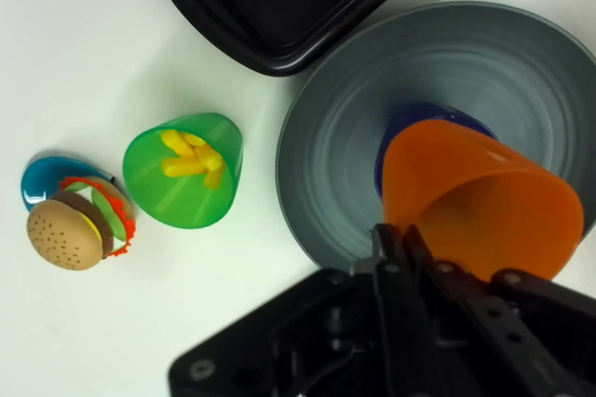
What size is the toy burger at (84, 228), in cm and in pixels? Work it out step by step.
Actual size ~ 6.5 cm
Opposite edges: (54, 194), (108, 255)
Apparent size = sqrt((108 - 54)**2 + (255 - 194)**2) = 81 px
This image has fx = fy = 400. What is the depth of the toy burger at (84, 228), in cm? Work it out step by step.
Distance = focal length * actual size / apparent size = 400 * 6.5 / 81 = 32.1 cm
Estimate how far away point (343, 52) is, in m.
0.28
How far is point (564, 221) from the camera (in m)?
0.17
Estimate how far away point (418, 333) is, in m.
0.09
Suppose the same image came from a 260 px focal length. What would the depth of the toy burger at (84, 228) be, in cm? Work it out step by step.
Distance = focal length * actual size / apparent size = 260 * 6.5 / 81 = 20.9 cm
